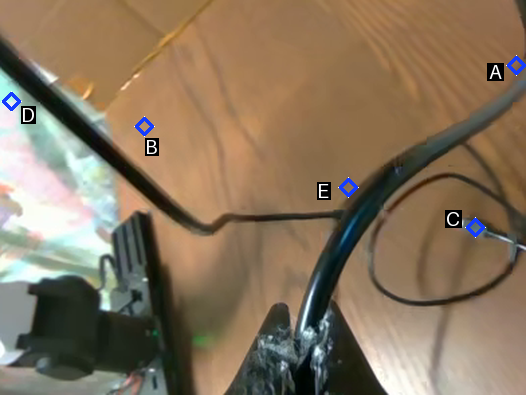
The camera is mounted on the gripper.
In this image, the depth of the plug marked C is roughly 35.6 centimeters.
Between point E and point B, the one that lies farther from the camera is point B.
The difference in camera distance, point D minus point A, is 48.2 centimeters.
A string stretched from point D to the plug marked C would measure 86.9 centimeters.
